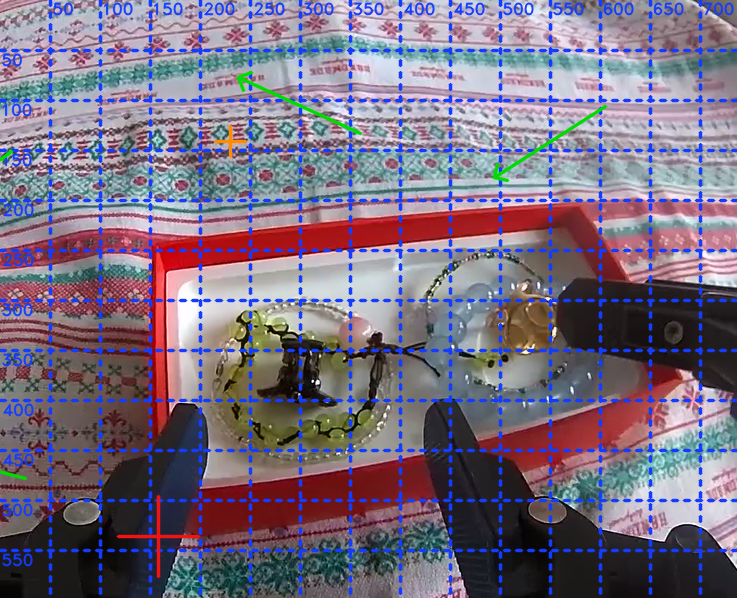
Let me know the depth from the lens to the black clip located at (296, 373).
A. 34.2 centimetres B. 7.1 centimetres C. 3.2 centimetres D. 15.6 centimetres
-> D
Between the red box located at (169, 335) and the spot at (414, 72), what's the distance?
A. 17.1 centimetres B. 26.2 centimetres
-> B
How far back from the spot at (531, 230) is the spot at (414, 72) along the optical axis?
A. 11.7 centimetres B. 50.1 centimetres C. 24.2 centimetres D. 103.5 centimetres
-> A
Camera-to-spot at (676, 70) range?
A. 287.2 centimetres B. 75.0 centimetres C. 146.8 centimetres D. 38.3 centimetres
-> D
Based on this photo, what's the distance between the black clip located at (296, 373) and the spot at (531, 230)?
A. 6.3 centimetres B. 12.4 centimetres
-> B
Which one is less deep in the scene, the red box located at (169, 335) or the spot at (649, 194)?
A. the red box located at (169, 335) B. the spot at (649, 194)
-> A
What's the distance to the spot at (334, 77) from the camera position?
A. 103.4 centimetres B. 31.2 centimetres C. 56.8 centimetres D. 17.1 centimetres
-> B
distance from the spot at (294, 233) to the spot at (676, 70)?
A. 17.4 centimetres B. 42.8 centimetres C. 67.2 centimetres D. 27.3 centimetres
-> B
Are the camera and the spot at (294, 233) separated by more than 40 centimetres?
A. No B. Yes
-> A
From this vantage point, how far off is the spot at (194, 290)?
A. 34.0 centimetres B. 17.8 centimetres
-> B
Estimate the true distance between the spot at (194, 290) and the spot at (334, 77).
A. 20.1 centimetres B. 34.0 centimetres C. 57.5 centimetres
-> A
